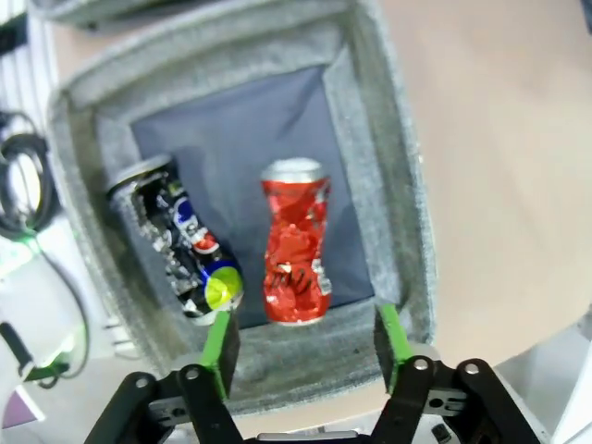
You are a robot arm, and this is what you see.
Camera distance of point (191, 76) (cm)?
Roughly 23.2 cm.

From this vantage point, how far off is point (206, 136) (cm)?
The depth is 25.4 cm.

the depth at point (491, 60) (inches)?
About 10.3 in.

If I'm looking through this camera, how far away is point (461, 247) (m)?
0.310 m from the camera.

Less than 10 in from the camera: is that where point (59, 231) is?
Nope.

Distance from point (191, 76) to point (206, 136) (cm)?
About 5.0 cm.

